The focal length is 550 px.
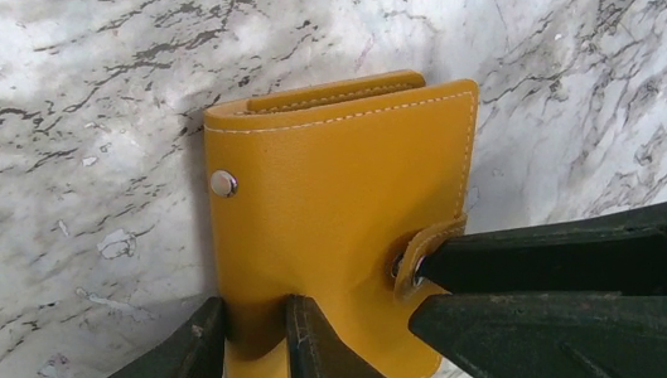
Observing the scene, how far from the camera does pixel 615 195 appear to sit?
27.8 cm

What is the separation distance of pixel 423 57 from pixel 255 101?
6.0cm

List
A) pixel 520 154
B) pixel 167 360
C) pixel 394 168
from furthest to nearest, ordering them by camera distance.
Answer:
pixel 520 154
pixel 394 168
pixel 167 360

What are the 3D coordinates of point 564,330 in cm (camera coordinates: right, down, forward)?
(5.3, 3.3, 12.8)

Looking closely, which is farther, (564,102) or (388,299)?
(564,102)

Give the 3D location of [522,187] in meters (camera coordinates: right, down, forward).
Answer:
(0.074, 0.000, 0.224)

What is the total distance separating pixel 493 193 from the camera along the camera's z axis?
21.3 cm

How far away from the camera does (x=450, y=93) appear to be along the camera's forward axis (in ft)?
0.492

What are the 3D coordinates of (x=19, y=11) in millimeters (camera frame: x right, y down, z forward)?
(-59, -33, 100)

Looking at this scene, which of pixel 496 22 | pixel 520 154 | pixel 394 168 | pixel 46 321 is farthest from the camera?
pixel 520 154

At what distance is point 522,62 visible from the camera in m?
0.199

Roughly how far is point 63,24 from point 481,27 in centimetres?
12.5

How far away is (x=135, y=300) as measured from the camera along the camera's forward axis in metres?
0.131

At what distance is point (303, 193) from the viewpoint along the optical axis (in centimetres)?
13.2

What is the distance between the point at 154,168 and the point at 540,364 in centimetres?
10.4

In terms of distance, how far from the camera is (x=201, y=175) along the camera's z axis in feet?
0.437

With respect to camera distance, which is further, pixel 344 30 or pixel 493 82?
pixel 493 82

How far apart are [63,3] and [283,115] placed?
0.161ft

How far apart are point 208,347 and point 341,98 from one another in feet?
0.235

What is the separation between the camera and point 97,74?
0.111 metres

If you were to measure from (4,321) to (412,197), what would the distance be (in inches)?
4.18

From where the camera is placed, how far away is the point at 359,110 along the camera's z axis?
0.134m

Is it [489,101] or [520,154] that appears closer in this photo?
[489,101]
